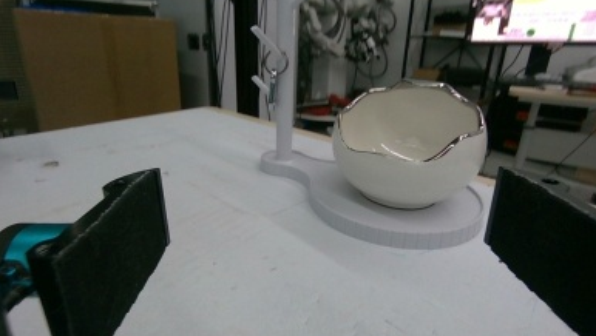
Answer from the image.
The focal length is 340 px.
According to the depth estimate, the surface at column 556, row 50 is one hundred thirty-five centimetres from the camera.
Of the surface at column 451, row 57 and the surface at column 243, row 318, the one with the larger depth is the surface at column 451, row 57.
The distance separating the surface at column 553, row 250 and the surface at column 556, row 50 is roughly one hundred sixty-nine centimetres.
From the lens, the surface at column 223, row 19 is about one hundred sixty-five centimetres away.
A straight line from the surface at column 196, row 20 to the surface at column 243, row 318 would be two hundred eighteen centimetres long.
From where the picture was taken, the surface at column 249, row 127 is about fifty-nine centimetres away.
